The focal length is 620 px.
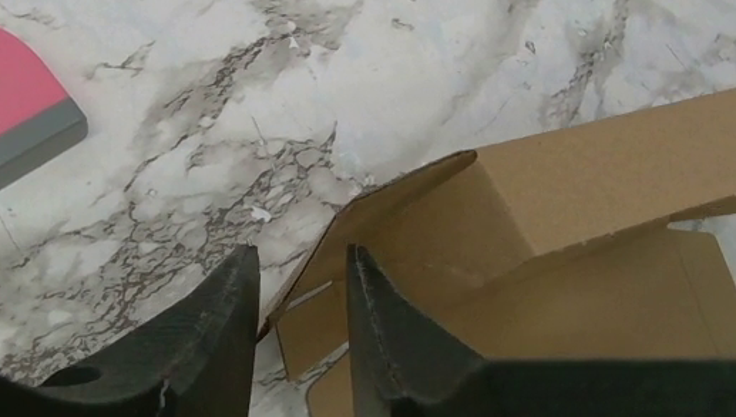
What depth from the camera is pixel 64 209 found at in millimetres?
235

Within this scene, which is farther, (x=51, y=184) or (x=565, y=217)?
(x=51, y=184)

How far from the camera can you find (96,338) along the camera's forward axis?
23.0 cm

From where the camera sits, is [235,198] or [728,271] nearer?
[235,198]

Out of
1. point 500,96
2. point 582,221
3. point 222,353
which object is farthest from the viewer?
point 500,96

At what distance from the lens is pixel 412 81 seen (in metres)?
0.312

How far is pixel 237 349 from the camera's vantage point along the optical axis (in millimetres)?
104

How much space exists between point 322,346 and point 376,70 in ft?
0.447

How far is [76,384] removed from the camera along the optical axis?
71 millimetres

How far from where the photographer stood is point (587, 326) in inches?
12.27

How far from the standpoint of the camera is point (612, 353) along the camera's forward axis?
1.030 ft

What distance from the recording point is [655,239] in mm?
342

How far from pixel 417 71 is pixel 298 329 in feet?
0.473

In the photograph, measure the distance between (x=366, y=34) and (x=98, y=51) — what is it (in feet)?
0.420

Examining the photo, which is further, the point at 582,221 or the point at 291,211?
the point at 291,211

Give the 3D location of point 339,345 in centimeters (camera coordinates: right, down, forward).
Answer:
(-1.3, 5.8, 26.5)

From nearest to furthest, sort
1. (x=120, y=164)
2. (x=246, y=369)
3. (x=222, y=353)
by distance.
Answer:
1. (x=222, y=353)
2. (x=246, y=369)
3. (x=120, y=164)

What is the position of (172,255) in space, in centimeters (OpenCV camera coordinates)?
(-7.9, 1.9, 24.7)

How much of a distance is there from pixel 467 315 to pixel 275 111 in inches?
5.04

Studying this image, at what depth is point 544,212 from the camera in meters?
0.137

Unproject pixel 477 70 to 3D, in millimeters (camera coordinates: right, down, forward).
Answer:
(58, -74, 329)

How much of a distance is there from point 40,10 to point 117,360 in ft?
0.744
